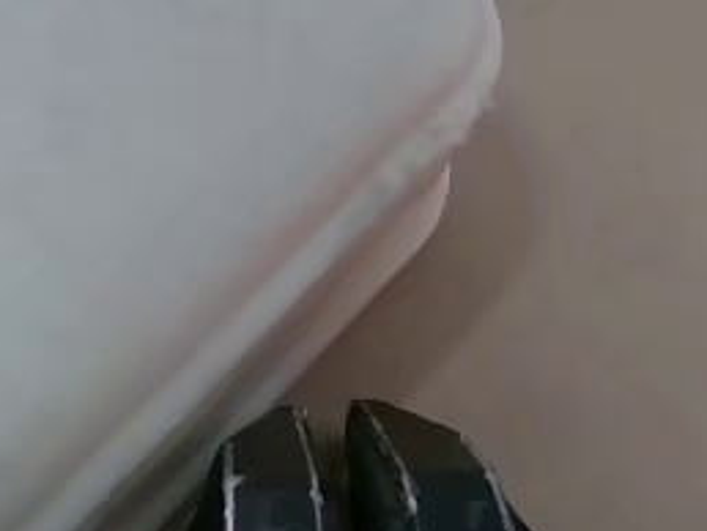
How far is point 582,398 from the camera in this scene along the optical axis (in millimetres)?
109

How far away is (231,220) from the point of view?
0.263 feet

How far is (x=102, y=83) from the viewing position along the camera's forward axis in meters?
0.085

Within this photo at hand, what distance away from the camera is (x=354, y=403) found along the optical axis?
0.285 ft

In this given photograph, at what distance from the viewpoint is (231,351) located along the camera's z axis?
79 millimetres

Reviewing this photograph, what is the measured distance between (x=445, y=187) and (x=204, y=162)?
0.126 ft

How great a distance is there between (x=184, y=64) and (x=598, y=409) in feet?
0.174

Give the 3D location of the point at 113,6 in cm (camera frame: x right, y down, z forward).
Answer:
(-2.0, -2.1, 8.9)

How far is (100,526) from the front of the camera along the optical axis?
75mm

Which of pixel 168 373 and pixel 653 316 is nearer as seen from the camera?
pixel 168 373

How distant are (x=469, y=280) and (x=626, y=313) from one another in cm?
1.6

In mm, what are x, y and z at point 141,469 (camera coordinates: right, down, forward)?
(-15, 15, 75)

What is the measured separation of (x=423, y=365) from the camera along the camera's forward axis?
0.108 meters

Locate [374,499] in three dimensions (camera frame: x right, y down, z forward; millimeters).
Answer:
(1, 16, 76)

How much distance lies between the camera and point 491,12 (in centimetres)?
9.9

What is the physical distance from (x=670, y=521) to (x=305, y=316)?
4.2cm

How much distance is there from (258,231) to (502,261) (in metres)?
0.041

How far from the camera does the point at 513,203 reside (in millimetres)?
118

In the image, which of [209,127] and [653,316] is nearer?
[209,127]
